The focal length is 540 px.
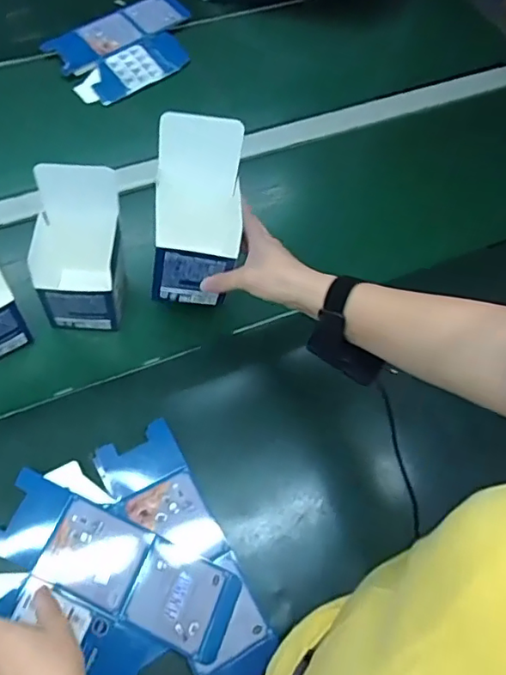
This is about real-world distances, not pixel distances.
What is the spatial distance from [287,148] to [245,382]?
36.8cm

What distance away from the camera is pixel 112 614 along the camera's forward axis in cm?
49.9

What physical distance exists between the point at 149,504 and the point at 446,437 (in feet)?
1.113

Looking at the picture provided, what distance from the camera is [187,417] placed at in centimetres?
60.7

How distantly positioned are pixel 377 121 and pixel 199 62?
29.3cm

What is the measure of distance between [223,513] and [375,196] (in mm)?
649

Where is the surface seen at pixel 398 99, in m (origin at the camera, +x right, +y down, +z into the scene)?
(0.222, -0.375, 0.862)

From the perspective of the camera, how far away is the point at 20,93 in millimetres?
737

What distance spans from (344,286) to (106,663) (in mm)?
398

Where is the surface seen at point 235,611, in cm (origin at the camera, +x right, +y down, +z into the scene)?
(-2.0, 25.3, 52.3)

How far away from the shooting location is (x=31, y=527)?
508 millimetres

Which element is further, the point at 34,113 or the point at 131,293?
the point at 34,113

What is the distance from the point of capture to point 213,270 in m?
0.549

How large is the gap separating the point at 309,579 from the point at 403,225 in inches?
27.45

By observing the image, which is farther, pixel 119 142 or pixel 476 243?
pixel 476 243

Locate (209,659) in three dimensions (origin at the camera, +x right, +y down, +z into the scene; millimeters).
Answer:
(-43, 285, 500)

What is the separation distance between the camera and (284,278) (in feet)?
1.708

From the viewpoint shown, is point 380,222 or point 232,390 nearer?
point 232,390

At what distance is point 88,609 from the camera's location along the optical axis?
0.497 metres

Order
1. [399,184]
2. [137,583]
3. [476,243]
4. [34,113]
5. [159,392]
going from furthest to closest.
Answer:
[476,243]
[399,184]
[34,113]
[159,392]
[137,583]

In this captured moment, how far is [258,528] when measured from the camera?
581 mm

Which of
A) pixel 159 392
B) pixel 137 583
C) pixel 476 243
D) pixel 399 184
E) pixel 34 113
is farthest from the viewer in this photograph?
pixel 476 243

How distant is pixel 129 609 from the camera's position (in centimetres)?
50.3
